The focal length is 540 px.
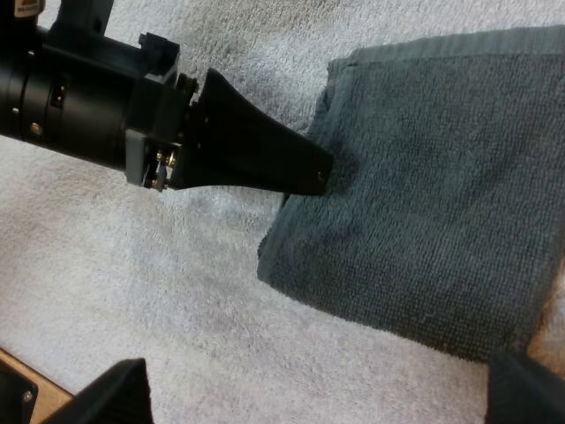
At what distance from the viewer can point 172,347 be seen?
1.200ft

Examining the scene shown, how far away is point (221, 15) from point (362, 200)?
0.184 meters

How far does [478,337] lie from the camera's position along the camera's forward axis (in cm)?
26.0

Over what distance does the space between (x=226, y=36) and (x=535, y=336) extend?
0.273 meters

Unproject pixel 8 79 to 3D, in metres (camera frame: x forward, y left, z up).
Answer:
(0.225, 0.117, 0.058)

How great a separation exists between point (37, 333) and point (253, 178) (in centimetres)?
28.3

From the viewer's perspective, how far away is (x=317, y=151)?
278 mm

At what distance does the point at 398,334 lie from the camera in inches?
11.11

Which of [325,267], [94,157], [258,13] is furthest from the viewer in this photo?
[258,13]

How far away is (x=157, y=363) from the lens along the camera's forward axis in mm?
371

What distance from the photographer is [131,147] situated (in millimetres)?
230

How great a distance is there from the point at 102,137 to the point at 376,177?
14.2cm

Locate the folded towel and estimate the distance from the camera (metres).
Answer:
(441, 202), 0.274 metres

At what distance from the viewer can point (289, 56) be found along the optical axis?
34.7 centimetres

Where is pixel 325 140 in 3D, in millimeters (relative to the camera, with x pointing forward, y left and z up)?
(314, -21, 47)

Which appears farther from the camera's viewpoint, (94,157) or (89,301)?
(89,301)

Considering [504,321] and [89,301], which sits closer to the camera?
[504,321]

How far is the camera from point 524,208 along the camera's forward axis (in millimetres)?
257
